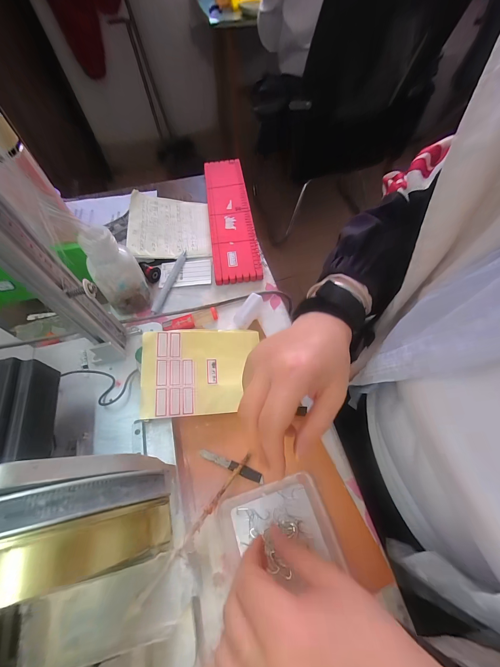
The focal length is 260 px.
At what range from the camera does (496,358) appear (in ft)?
0.51

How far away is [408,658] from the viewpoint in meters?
0.16

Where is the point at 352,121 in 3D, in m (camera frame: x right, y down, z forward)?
(0.367, -0.763, 0.931)

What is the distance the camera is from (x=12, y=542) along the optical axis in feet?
0.35

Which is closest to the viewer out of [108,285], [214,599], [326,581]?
[326,581]

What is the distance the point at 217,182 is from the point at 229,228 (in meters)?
0.14

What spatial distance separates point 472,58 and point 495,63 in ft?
5.96

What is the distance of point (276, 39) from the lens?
0.85 m

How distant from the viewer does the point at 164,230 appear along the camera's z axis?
0.48 m

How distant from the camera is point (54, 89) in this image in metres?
1.20

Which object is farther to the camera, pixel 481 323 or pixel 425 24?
pixel 425 24

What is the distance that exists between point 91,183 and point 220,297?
172.3 centimetres

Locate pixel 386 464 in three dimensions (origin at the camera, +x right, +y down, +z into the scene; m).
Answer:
(0.176, 0.168, 0.332)

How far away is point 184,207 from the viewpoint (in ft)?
1.69

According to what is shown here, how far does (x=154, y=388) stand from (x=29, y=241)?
0.589 feet

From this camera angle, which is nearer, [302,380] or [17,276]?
[302,380]

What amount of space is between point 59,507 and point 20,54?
1505 millimetres

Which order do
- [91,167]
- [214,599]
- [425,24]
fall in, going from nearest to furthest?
[214,599], [425,24], [91,167]

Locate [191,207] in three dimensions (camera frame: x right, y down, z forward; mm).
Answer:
(-116, -253, 519)

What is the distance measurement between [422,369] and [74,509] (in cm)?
23.7

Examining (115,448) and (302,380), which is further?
(115,448)

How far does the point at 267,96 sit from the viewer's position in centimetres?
82.5

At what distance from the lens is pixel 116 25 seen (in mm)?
1528
